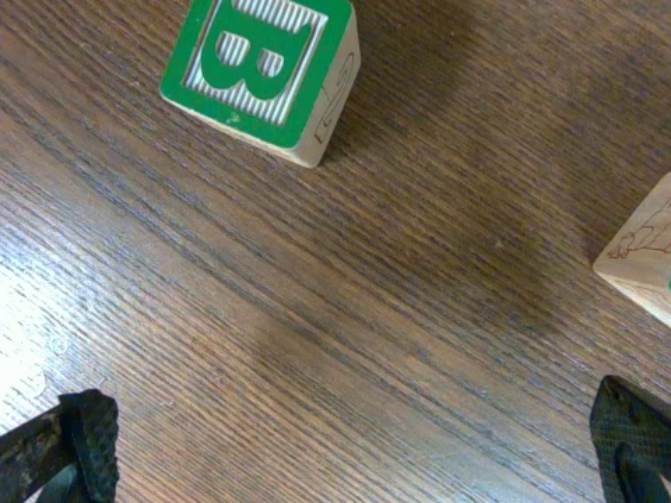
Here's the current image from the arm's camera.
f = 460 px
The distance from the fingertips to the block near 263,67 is 0.07 meters.
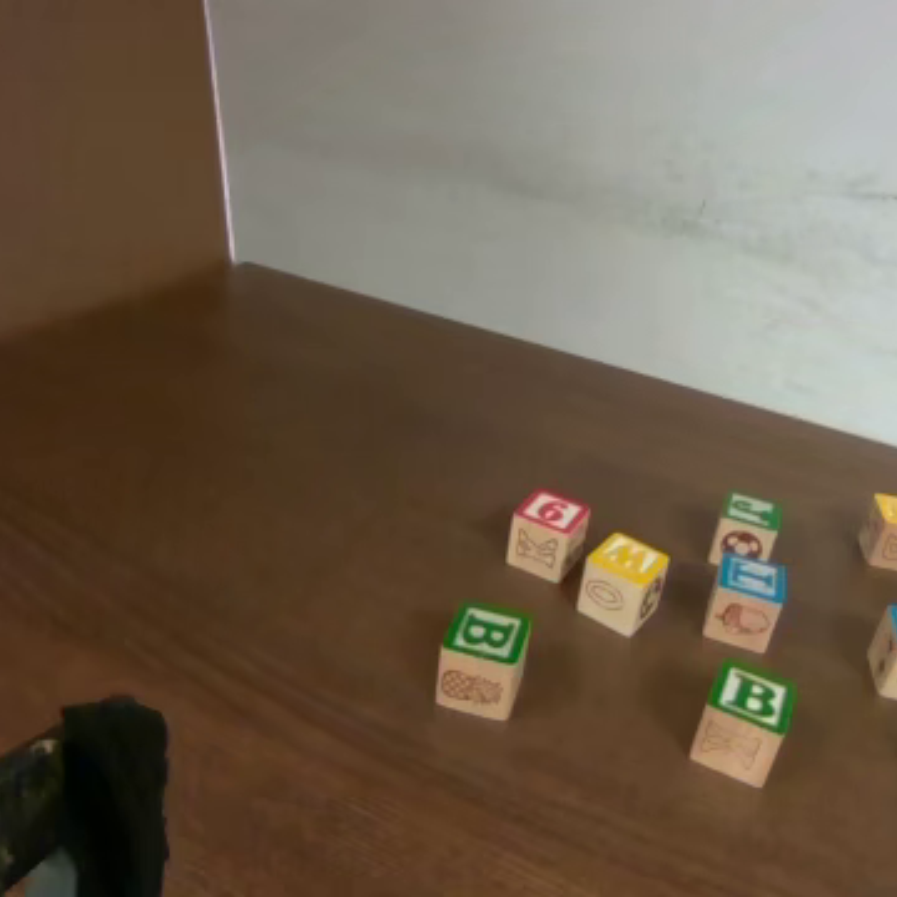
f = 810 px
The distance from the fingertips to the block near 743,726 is 0.22 meters.
